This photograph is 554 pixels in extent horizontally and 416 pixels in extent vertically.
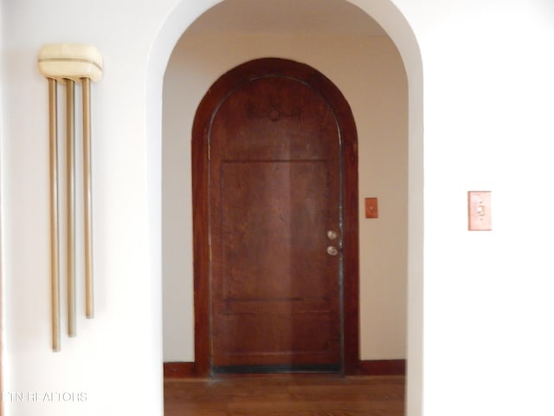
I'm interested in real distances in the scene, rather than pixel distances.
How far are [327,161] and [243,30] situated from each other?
962 mm

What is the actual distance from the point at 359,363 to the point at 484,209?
6.04ft

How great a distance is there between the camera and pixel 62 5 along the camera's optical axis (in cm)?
153

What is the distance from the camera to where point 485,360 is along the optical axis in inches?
62.7

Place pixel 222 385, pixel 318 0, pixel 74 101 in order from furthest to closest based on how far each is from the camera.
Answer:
pixel 222 385
pixel 318 0
pixel 74 101

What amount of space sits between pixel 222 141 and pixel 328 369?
5.30ft

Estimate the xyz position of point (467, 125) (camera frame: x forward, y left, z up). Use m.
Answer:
(1.58, -0.62, 0.27)

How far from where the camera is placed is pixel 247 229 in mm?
3100

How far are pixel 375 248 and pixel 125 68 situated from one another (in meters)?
2.07

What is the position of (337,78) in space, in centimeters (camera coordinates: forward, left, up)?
(310, -38, 82)

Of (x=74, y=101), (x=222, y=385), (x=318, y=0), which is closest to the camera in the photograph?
(x=74, y=101)

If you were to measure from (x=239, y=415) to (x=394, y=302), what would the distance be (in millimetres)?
1210

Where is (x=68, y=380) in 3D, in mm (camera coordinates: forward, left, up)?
(1543, 659, -544)

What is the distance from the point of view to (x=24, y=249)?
1.53 m

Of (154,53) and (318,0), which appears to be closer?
(154,53)

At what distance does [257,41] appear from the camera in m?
3.06

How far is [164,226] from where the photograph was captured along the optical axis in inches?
121

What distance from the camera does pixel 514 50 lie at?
1.59 m

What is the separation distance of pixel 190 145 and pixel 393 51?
1.43m

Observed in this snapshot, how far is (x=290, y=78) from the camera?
309 centimetres

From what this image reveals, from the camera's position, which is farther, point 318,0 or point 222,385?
point 222,385

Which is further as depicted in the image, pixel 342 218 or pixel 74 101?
pixel 342 218

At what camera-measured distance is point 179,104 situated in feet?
10.0
